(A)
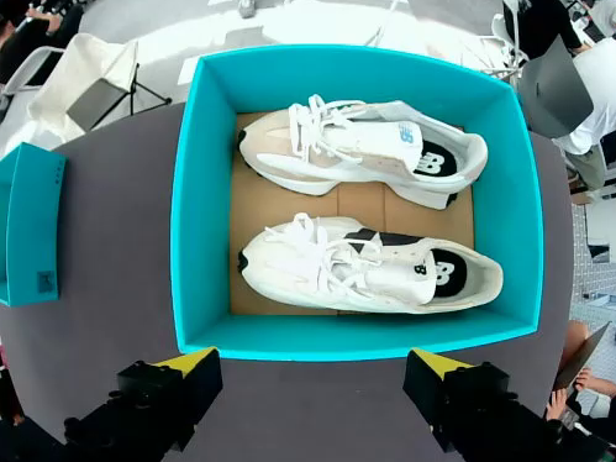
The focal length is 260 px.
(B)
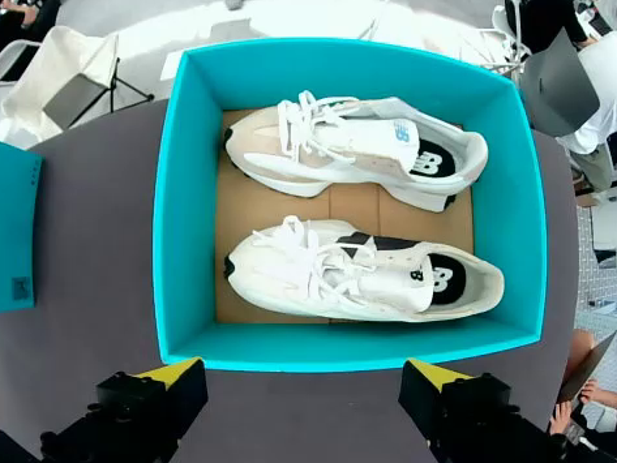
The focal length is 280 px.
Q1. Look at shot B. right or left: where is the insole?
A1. right

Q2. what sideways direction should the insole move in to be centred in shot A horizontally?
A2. left

